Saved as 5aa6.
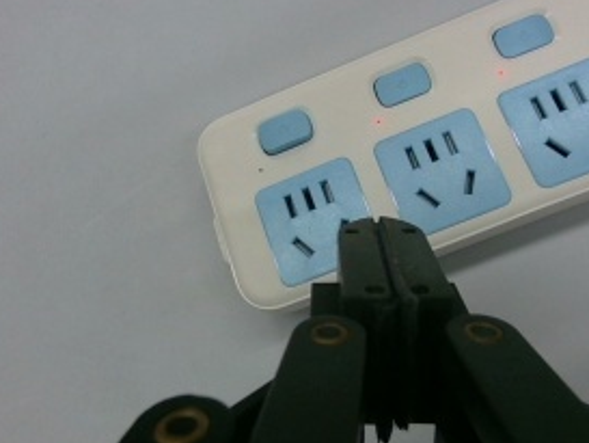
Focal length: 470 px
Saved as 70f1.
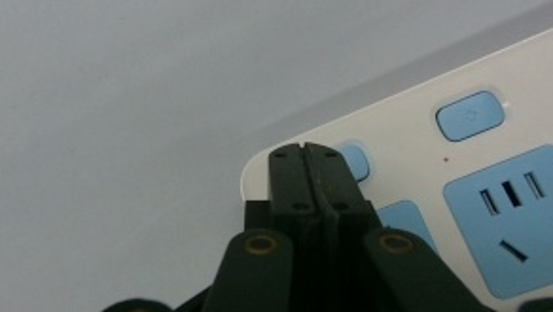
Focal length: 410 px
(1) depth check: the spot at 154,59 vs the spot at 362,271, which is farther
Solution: the spot at 154,59
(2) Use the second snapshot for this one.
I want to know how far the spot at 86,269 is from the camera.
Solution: 0.175 m
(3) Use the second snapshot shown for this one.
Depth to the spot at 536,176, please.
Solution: 0.115 m
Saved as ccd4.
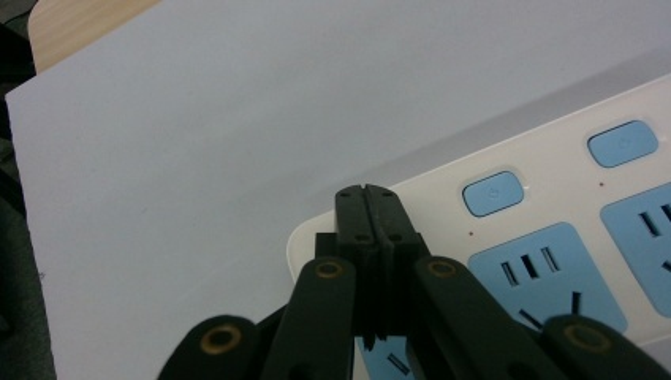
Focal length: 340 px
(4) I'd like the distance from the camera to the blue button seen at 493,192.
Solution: 0.113 m
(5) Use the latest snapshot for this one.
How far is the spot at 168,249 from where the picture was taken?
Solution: 0.170 m
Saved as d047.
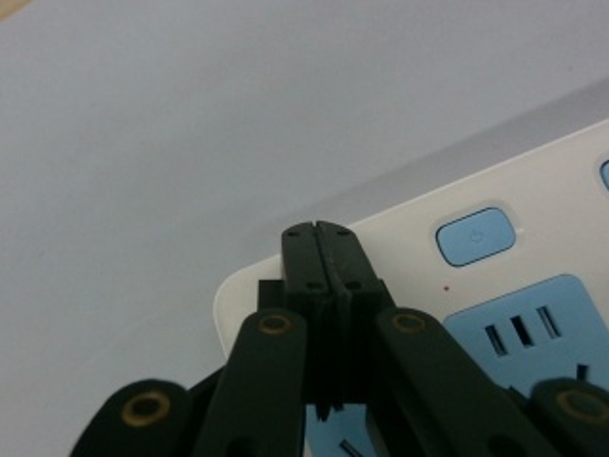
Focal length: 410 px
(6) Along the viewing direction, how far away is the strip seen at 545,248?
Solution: 0.104 m
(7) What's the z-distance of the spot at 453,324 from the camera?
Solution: 0.105 m
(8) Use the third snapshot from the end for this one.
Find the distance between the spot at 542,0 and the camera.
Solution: 0.154 m
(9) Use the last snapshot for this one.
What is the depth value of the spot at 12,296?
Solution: 0.166 m
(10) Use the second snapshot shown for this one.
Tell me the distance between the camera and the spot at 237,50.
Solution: 0.179 m
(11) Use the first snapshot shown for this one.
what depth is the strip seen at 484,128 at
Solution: 0.143 m
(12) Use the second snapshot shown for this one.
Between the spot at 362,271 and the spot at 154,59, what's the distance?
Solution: 0.150 m
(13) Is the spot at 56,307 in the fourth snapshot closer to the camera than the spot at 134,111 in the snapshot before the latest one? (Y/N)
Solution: Y
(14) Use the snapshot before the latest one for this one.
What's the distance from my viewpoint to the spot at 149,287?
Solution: 0.168 m
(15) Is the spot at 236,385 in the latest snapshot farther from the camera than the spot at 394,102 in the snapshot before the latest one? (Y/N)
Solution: N
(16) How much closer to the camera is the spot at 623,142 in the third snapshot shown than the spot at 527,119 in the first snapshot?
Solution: 0.033 m
